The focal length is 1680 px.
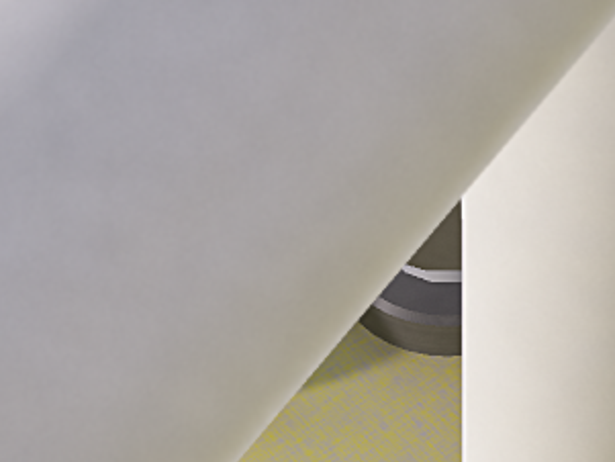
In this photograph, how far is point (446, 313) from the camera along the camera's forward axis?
2.943ft

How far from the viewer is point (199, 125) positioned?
201 millimetres

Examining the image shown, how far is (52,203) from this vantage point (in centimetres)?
20.0

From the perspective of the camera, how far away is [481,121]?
22.0 cm

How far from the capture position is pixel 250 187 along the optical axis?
0.204m
